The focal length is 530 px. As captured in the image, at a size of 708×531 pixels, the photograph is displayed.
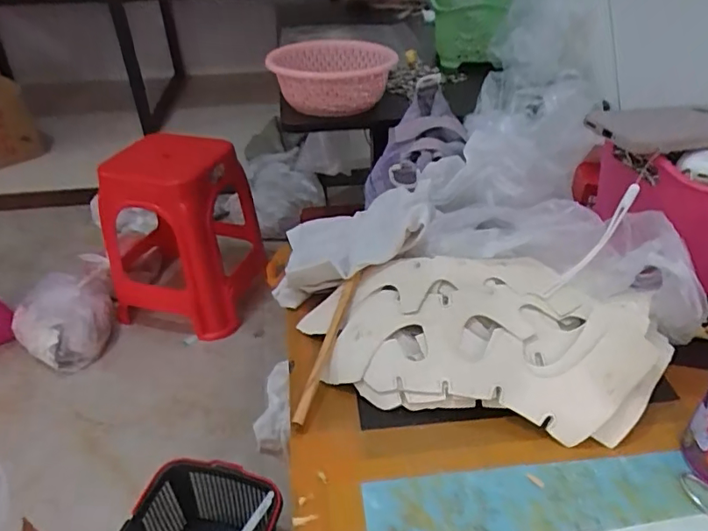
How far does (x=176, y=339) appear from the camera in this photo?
1.526 meters

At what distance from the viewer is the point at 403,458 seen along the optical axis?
0.369 metres

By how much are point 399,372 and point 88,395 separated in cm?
126.0

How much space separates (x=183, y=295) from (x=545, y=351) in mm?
1280

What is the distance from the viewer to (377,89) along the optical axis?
0.960m

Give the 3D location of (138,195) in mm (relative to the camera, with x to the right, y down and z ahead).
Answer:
(-551, -178, 1349)

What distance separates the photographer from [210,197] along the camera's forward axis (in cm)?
135.0

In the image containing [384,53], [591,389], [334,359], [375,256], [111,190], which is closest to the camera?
[591,389]

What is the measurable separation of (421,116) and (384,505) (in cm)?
67.4

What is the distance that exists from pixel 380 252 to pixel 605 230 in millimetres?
196

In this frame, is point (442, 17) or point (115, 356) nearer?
point (442, 17)

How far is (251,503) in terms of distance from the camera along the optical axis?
3.322 ft

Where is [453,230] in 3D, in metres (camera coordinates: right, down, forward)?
(0.091, -0.032, 0.481)

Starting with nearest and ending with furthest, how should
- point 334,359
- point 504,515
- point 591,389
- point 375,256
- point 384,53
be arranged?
point 504,515, point 591,389, point 334,359, point 375,256, point 384,53

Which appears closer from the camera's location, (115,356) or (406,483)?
(406,483)

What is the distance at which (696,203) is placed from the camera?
455mm

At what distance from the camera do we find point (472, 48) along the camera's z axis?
1.168m

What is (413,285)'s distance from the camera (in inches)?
17.89

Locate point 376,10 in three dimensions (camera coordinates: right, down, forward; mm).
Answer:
(59, -671, 1390)

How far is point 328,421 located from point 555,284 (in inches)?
8.50

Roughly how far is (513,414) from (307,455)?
154 millimetres

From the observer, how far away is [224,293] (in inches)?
60.62
